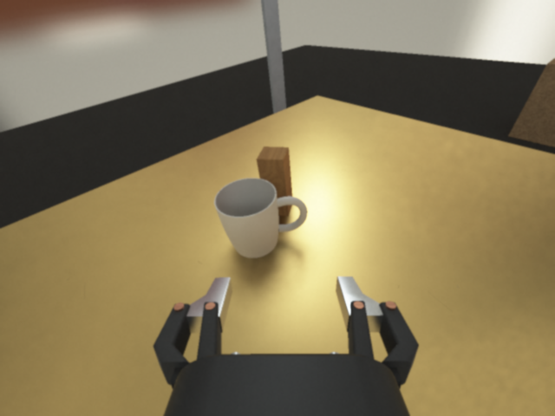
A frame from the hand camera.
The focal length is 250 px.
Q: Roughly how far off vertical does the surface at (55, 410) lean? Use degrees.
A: 90 deg
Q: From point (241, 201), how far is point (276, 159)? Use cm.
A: 7.4 cm
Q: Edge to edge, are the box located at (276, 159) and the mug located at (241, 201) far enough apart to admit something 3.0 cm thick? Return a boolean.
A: False
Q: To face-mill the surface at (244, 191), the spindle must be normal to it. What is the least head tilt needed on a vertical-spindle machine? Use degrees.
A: 89 deg
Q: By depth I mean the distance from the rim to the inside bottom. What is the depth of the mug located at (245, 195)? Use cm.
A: 7.3 cm
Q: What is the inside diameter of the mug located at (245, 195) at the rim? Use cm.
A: 7.0 cm
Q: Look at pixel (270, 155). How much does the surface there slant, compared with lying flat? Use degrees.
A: 2 deg
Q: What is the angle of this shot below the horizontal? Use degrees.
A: 41 deg
